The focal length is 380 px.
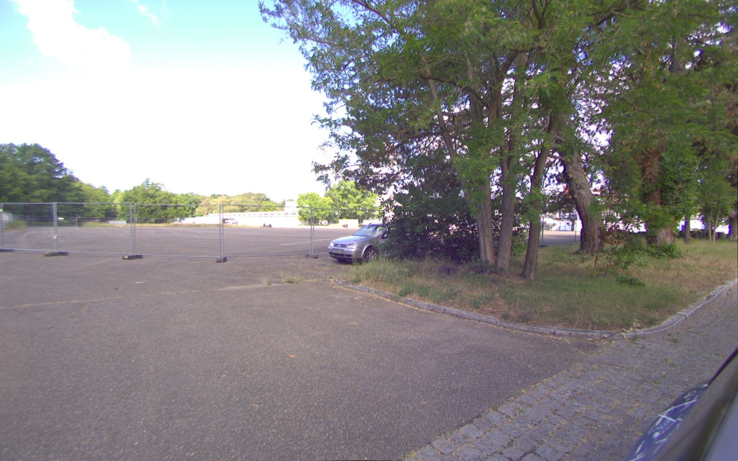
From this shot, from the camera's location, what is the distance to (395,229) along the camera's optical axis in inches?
438

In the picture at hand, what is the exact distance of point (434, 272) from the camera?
928 centimetres

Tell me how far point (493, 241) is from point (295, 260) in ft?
22.6

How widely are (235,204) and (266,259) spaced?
2.22 m

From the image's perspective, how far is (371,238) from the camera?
1169cm

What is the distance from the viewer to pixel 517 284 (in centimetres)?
816

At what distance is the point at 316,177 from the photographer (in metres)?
11.2

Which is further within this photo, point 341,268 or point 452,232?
point 341,268

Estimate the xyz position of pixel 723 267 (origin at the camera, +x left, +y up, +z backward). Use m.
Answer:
(-11.57, -1.28, -12.26)

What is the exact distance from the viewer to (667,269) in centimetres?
1052

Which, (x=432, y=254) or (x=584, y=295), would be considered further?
(x=432, y=254)

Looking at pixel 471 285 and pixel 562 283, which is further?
pixel 562 283

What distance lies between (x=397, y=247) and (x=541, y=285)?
4.31 m

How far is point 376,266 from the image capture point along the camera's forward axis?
365 inches

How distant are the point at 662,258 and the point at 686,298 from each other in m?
5.30

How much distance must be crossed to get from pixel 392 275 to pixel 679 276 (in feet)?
25.6

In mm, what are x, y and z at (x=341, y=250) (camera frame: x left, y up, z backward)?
(744, -790, -12903)

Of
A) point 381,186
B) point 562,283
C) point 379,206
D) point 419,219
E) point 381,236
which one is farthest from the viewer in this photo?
point 381,186

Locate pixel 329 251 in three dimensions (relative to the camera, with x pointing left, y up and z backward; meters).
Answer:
(1.25, -0.88, -13.60)

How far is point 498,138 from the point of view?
5214mm

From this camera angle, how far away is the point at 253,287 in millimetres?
8651

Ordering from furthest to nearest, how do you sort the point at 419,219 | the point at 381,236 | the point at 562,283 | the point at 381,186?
the point at 381,186, the point at 381,236, the point at 419,219, the point at 562,283

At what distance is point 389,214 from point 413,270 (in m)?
2.30
